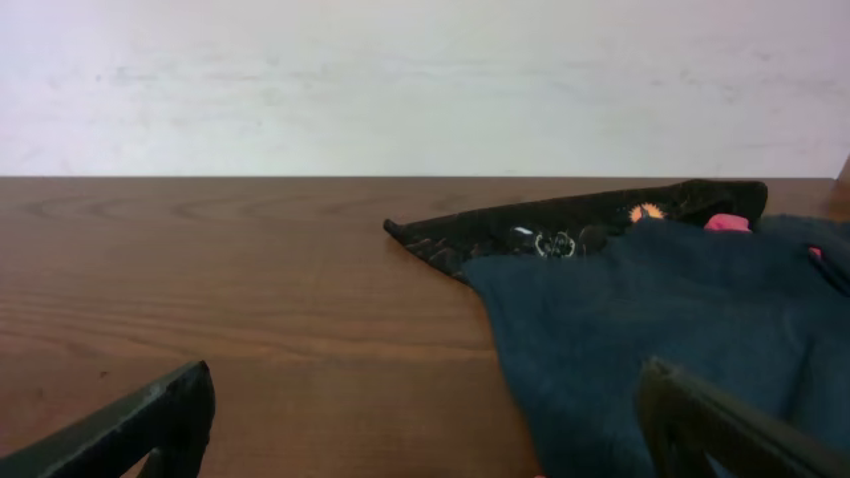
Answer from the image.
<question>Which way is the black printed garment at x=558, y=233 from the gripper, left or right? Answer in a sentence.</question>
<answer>Aligning the TCP with the black printed garment at x=558, y=233 requires a shift to the right.</answer>
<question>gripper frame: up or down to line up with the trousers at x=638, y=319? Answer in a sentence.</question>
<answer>For pointing at the trousers at x=638, y=319, the required vertical shift in the end effector's frame is down.</answer>
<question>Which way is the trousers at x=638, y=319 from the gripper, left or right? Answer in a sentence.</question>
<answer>Aligning the TCP with the trousers at x=638, y=319 requires a shift to the right.</answer>
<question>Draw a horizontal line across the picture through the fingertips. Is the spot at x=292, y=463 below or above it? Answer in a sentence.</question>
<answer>The spot at x=292, y=463 appears below the fingertips in the picture.</answer>
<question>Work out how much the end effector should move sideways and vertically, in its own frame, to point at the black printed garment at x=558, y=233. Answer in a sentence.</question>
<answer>Aligning the claw with the black printed garment at x=558, y=233 in the end effector's frame takes 14.3 centimetres right and 11.4 centimetres down.</answer>
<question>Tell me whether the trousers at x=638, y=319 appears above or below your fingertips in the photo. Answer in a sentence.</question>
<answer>In the photo, the trousers at x=638, y=319 is above the fingertips.</answer>
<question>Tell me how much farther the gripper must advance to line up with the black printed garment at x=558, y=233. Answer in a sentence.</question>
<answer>The forward distance from the fingertips along the tool axis to the black printed garment at x=558, y=233 is 34.7 centimetres.</answer>
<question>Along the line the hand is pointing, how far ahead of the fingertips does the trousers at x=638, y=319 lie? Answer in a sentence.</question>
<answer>The remaining forward travel before the fingers are even with the trousers at x=638, y=319 is 17.7 centimetres.</answer>
